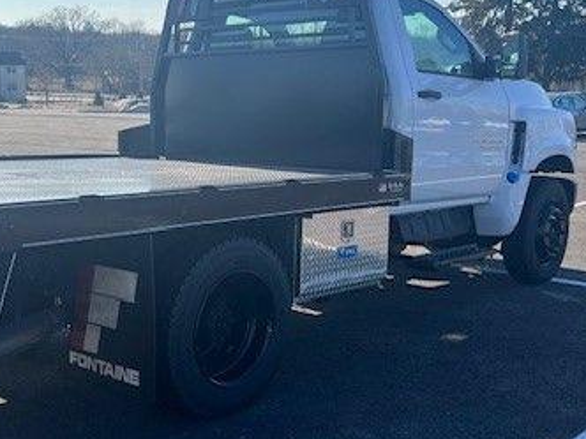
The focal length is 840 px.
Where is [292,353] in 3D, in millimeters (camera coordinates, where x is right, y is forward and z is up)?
(-9, 5570, -888)

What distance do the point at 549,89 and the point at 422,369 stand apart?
173ft

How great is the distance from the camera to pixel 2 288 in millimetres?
3150

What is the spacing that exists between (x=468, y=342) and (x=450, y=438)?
1.73 metres

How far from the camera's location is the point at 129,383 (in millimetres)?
3965

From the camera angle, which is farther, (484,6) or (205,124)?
(484,6)

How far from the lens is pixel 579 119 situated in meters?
30.6

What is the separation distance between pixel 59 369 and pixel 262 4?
297 cm

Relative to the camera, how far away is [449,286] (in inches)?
304

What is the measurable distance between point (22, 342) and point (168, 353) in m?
0.69

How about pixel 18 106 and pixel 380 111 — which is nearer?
pixel 380 111

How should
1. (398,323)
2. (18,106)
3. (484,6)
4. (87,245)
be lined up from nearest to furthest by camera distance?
(87,245) < (398,323) < (484,6) < (18,106)

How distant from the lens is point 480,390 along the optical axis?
502 centimetres

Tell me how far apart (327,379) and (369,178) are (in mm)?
1237

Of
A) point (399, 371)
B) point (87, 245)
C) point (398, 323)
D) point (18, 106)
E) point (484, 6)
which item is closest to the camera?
point (87, 245)

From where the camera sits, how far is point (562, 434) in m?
4.42

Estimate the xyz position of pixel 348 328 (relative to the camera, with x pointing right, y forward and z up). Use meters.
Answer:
(0.40, 6.21, -0.80)

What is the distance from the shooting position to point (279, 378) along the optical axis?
16.7 ft

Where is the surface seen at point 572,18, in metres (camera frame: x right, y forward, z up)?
(17.27, 53.86, 12.47)

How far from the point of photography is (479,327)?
6.38 meters

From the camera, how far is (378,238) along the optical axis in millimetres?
5380

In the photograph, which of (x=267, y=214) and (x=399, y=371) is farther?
(x=399, y=371)

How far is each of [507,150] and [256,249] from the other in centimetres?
335
